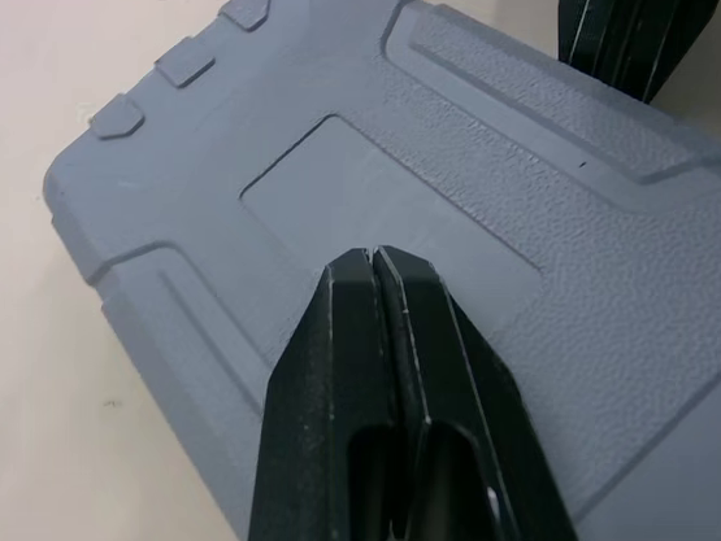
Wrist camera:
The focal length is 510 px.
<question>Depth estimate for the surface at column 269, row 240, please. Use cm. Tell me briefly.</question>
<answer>The surface at column 269, row 240 has a depth from the camera of 11 centimeters.</answer>
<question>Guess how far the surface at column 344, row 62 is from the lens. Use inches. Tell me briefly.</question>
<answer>The estimated depth of the surface at column 344, row 62 from the camera is 5 inches.</answer>
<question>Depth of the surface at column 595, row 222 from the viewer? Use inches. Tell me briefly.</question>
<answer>In camera coordinates, the surface at column 595, row 222 has a depth of 4 inches.</answer>
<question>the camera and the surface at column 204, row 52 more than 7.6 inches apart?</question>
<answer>nope</answer>
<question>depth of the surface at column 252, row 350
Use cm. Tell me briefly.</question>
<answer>The camera sees the surface at column 252, row 350 at a depth of 10 centimeters.</answer>
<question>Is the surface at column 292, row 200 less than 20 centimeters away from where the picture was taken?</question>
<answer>yep</answer>
